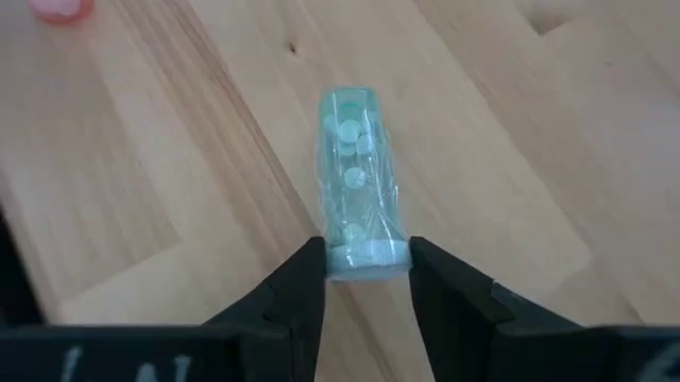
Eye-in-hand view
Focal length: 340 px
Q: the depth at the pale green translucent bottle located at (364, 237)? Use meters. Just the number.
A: 0.103
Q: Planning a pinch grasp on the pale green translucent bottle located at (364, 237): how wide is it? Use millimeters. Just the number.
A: 26
